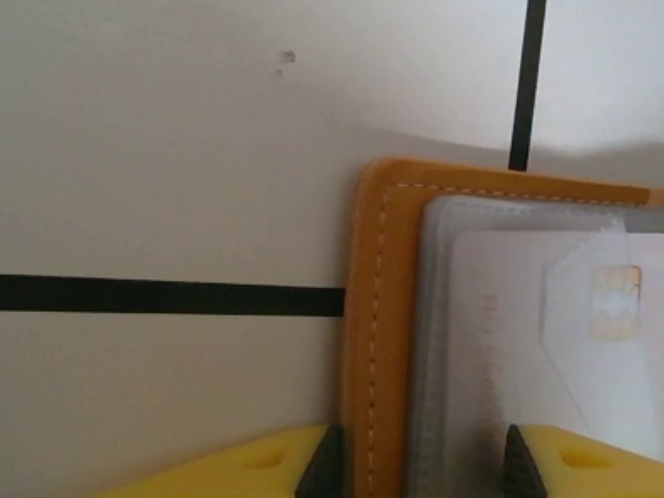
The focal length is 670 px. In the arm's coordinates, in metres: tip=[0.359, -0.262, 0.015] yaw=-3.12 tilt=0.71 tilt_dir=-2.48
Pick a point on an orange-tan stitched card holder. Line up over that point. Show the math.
Orange-tan stitched card holder: at (378, 309)
Where the gripper would land: (423, 454)
Error right in the picture ≈ -0.006 m
Error up in the picture ≈ 0.021 m
Picture right, in the arm's axes = (cos(yaw), sin(yaw)) = (cos(-3.12), sin(-3.12)) = (-1.000, -0.022)
Picture up, in the arm's axes = (-sin(yaw), cos(yaw)) = (0.022, -1.000)
Move = error right × picture right + error up × picture up = -0.006 × (-1.000, -0.022) + 0.021 × (0.022, -1.000) = (0.006, -0.021) m
Target = tip + move = (0.359, -0.262) + (0.006, -0.021) = (0.365, -0.283) m
Distance to move = √(0.006² + (-0.021)²) = 0.022 m
Lined up already (within 0.02 m)? 0.022 ≥ 0.02, so no
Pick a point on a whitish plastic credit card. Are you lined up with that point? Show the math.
Whitish plastic credit card: at (586, 326)
Where the gripper would land: (423, 454)
Error right in the picture ≈ 0.023 m
Error up in the picture ≈ 0.016 m
Picture right, in the arm's axes = (cos(yaw), sin(yaw)) = (cos(-3.12), sin(-3.12)) = (-1.000, -0.022)
Picture up, in the arm's axes = (-sin(yaw), cos(yaw)) = (0.022, -1.000)
Move = error right × picture right + error up × picture up = 0.023 × (-1.000, -0.022) + 0.016 × (0.022, -1.000) = (-0.023, -0.017) m
Target = tip + move = (0.359, -0.262) + (-0.023, -0.017) = (0.336, -0.279) m
Distance to move = √((-0.023)² + (-0.017)²) = 0.029 m
Lined up (within 0.02 m)? 0.029 ≥ 0.02, so no
